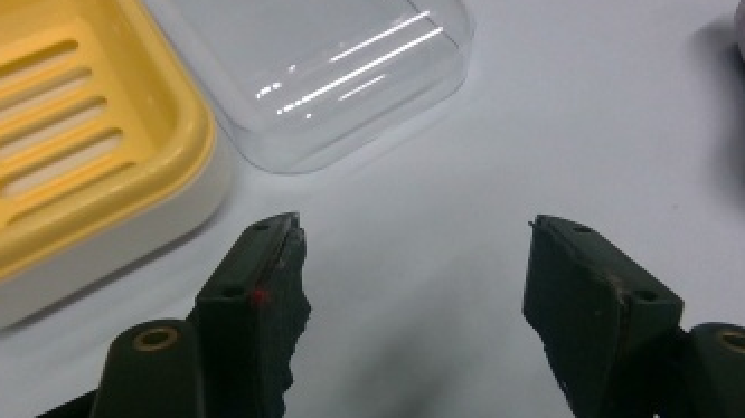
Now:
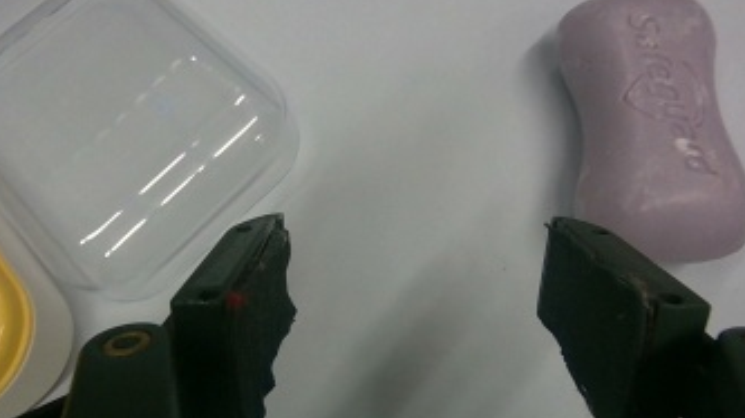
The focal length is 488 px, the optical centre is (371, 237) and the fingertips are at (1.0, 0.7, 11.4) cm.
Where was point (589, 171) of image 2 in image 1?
out of view
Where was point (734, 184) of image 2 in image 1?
out of view
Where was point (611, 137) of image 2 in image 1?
out of view
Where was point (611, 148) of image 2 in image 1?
out of view
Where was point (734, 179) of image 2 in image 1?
out of view
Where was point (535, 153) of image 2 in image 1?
[704, 114]
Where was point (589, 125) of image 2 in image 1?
out of view
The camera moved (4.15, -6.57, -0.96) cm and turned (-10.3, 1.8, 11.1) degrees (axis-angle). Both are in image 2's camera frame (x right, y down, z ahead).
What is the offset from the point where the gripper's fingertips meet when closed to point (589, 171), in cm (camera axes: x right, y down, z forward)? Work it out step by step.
Match in image 1: out of view, so can't triangulate
Estimated depth ~ 14.8 cm
Right of the camera = (x - centre x) * depth / focal length = (589 - 371) * 14.8 / 488 = 6.6 cm
Down from the camera = (y - centre y) * depth / focal length = (171 - 237) * 14.8 / 488 = -2.0 cm
From the fingertips = (right, down, depth) - fingertips = (6.6, -2.0, 14.8) - (1.0, 0.7, 11.4) = (5.6, -2.7, 3.4) cm
Would the fingertips close on that exact spot? no
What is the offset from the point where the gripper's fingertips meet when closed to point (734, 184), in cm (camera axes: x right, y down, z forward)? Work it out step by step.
Match in image 1: out of view, so can't triangulate
Estimated depth ~ 13.5 cm
Right of the camera ~ 10.2 cm
Down from the camera ~ -1.5 cm
From the fingertips = (right, down, depth) - fingertips = (10.2, -1.5, 13.5) - (1.0, 0.7, 11.4) = (9.2, -2.2, 2.1) cm
Would the fingertips close on that exact spot? no
